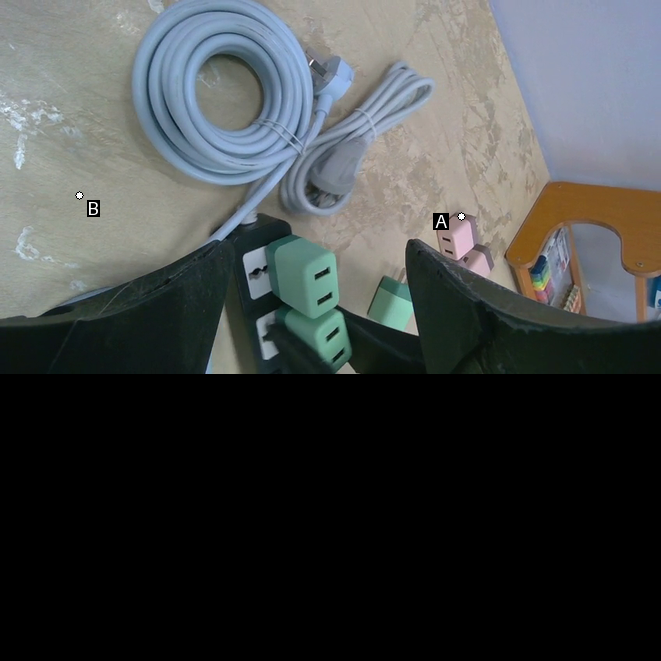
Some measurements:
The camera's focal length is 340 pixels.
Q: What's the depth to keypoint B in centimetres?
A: Roughly 19.0 centimeters.
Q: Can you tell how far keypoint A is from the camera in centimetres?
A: Roughly 40.9 centimeters.
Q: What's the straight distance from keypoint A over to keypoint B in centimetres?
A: Roughly 37.4 centimeters.
